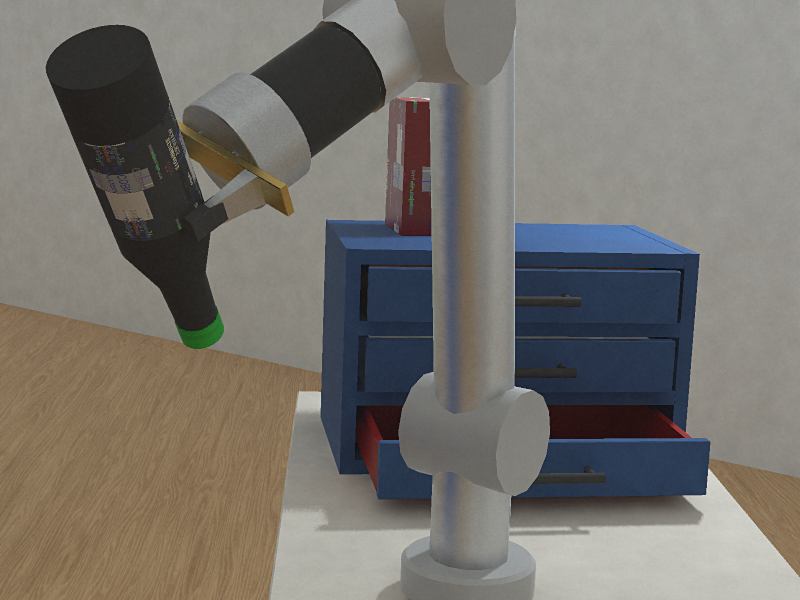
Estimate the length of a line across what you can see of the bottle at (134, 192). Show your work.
Actual size ≈ 5.9 cm
Endpoints: (101, 206), (193, 170)
Size in pixels = √((193 - 101)² + (206 - 170)²) = 99 px
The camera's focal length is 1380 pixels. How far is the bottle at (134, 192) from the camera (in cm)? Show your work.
Distance = focal length · actual size / size in pixels = 1380 · 5.9 / 99 = 82.2 cm
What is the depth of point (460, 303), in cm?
114.8
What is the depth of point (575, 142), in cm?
418.3
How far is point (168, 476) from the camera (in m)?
3.703
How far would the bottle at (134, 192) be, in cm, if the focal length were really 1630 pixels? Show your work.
Distance = focal length · actual size / size in pixels = 1630 · 5.9 / 99 = 97.1 cm
